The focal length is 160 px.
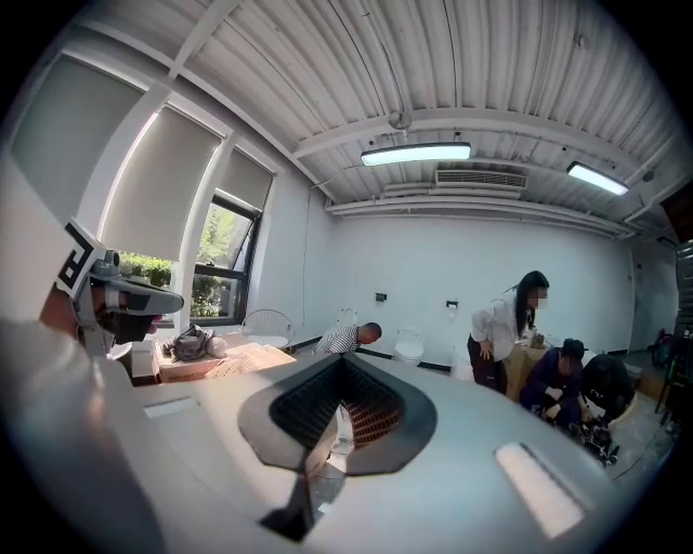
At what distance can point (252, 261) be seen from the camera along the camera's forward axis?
1.913 meters

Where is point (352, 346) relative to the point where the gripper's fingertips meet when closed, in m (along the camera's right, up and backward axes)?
(0.081, -0.645, -1.349)

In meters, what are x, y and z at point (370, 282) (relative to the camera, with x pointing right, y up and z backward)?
(0.452, -0.169, -2.765)

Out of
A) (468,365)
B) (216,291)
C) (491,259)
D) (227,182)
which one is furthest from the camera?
(491,259)

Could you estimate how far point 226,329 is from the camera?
5.222 ft

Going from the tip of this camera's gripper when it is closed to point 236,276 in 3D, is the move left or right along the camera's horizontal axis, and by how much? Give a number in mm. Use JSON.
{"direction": "left", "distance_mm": 1336}

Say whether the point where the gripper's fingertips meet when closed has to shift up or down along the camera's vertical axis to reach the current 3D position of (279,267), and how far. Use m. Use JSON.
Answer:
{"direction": "up", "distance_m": 0.124}

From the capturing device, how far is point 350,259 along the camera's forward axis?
2992 mm

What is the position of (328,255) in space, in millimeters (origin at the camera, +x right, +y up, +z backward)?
(-310, 335, -3128)

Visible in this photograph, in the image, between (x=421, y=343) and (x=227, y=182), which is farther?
(x=421, y=343)

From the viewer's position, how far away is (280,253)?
6.793 ft

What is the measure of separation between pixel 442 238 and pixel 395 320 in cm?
152.1

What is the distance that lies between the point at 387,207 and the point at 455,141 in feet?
4.402

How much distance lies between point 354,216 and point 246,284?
7.295 ft

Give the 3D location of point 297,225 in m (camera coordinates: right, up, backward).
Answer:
(-0.696, 0.701, -2.289)

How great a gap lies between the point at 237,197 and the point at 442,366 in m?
3.597

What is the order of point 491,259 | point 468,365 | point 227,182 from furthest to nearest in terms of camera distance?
point 491,259, point 227,182, point 468,365

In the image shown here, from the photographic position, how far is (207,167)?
118.6 cm

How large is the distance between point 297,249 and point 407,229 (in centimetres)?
183.2

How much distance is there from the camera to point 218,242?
5.338 ft

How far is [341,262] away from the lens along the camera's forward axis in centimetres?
306.1

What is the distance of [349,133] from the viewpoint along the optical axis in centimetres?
137.2

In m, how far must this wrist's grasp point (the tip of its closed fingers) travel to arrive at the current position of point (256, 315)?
2.027

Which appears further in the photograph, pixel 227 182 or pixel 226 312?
pixel 226 312

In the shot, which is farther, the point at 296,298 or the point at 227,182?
the point at 296,298

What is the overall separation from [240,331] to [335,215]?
2.633m

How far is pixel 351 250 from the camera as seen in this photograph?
3011 mm
